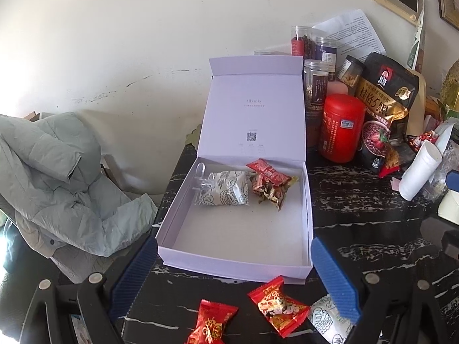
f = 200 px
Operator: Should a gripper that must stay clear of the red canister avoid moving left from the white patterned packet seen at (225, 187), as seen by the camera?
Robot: No
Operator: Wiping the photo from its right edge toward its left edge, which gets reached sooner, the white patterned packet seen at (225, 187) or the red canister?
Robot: The red canister
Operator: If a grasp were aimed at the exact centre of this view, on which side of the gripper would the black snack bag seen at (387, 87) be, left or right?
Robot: Right
